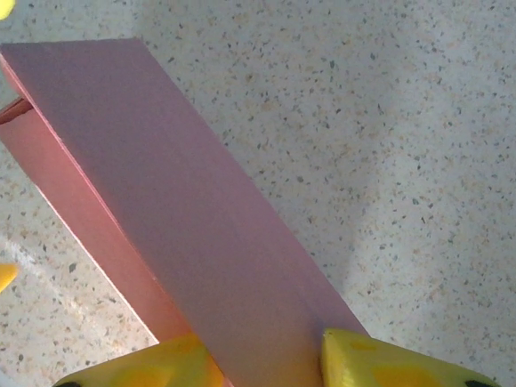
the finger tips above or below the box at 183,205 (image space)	below
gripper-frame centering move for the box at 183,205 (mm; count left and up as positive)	[21, 37]
